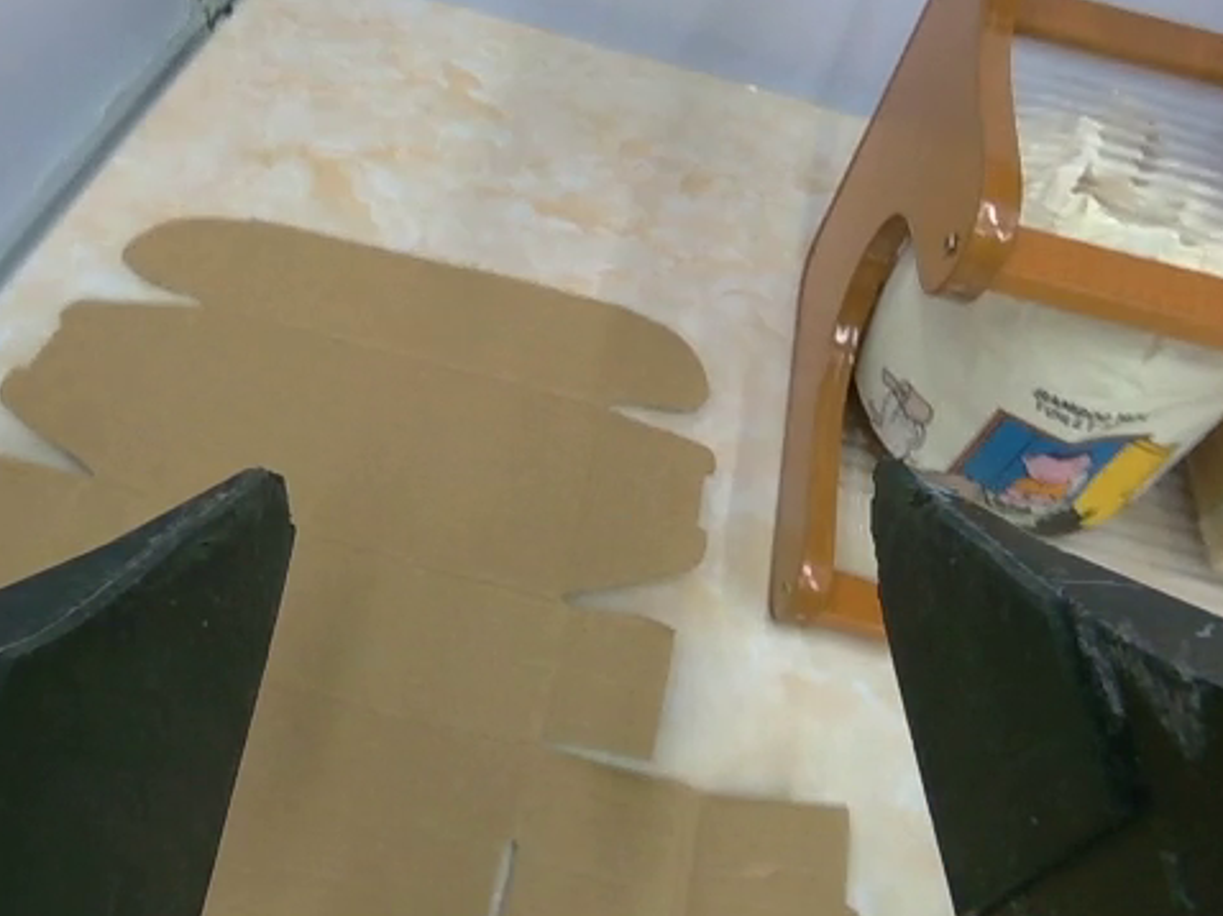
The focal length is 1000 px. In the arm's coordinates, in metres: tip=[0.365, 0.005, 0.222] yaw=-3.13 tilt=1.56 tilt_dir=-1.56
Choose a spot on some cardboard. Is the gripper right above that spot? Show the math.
Cardboard: at (428, 822)
Spot straight below the gripper: (478, 843)
Gap right in the picture ≈ -0.016 m
Gap up in the picture ≈ 0.005 m
Picture right, in the arm's axes = (cos(yaw), sin(yaw)) = (cos(-3.13), sin(-3.13)) = (-1.000, -0.012)
Picture up, in the arm's axes = (-sin(yaw), cos(yaw)) = (0.012, -1.000)
Move = gap right * picture right + gap up * picture up = -0.016 * (-1.000, -0.012) + 0.005 * (0.012, -1.000) = (0.016, -0.005) m
New position = tip + move = (0.365, 0.005) + (0.016, -0.005) = (0.381, 0.000) m
Distance to move = sqrt(0.016^2 + (-0.005)^2) = 0.017 m
Lined up (within 0.02 m)? 0.017 < 0.02, so yes
